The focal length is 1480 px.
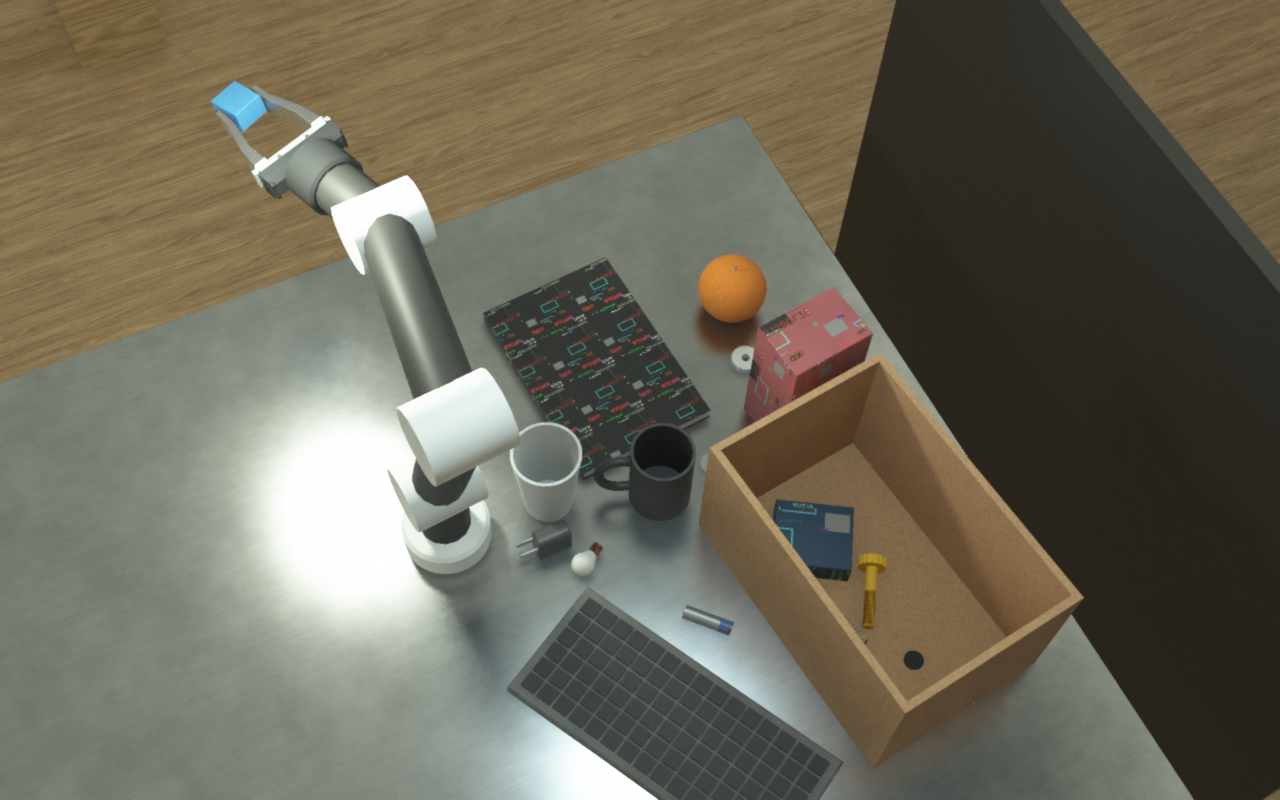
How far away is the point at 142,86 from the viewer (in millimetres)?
2996

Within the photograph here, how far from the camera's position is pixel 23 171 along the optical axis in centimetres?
288.1

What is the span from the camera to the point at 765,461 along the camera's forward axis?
4.839 feet

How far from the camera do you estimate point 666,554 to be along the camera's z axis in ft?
4.968

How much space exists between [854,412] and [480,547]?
402 millimetres

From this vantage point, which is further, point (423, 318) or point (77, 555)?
point (77, 555)

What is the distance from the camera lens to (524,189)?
2.894 meters

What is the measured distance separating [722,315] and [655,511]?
243mm

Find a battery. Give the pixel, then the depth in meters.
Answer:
[707, 620], 1.465 meters

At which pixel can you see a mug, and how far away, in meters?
[657,460], 1.549 meters

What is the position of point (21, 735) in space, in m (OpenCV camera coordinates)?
(-0.584, 0.317, 1.403)

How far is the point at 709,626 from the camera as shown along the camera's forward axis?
4.811ft

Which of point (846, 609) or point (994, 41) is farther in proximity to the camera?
point (994, 41)

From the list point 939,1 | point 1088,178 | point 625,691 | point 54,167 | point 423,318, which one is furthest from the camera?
point 54,167

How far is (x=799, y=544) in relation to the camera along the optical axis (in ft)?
4.889

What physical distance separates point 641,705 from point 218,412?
1.819 feet

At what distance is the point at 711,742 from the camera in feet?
4.597

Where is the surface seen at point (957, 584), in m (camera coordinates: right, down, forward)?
(0.322, 0.187, 1.504)

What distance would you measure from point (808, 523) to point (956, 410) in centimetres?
61.4
